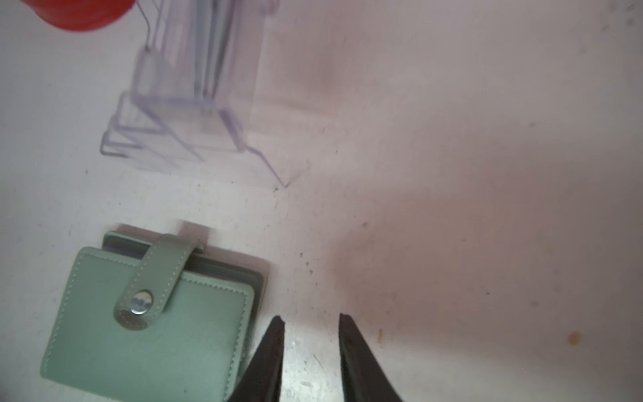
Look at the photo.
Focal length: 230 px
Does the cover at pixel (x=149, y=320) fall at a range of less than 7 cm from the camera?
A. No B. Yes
A
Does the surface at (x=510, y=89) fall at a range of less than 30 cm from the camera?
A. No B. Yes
B
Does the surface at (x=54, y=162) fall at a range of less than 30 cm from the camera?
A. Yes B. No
A
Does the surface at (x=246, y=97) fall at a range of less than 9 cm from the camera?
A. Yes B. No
B
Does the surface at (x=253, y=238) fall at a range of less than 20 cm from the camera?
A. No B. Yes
B
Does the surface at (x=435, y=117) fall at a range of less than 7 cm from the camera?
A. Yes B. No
B
